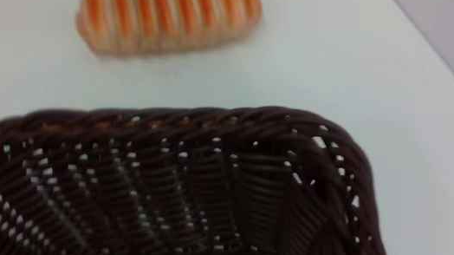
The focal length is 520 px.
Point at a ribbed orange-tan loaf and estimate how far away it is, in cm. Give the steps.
Pixel: (182, 11)
Edge pixels: (75, 20), (260, 5)
Apparent span = √((260 - 75)² + (20 - 5)²) = 186 px
Actual span ≈ 14.2 cm
Depth = focal length · actual span / apparent span = 520 · 14.2 / 186 = 39.7 cm
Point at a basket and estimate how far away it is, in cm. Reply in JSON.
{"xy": [152, 250], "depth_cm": 32.3}
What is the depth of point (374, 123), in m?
0.401
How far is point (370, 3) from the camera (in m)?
0.471
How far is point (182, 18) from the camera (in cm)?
39.2
